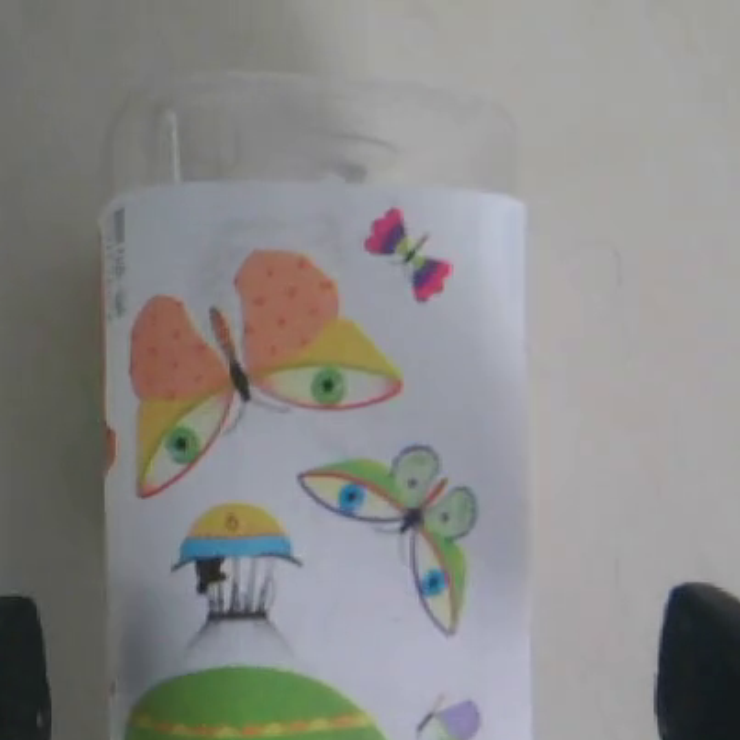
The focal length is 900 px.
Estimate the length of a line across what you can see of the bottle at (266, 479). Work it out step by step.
Physical size: about 5.9 cm
Edges: (105, 482), (528, 476)
Apparent size = sqrt((528 - 105)^2 + (482 - 476)^2) = 423 px
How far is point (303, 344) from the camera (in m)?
0.114
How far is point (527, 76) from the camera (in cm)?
19.3
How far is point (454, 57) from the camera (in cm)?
18.8
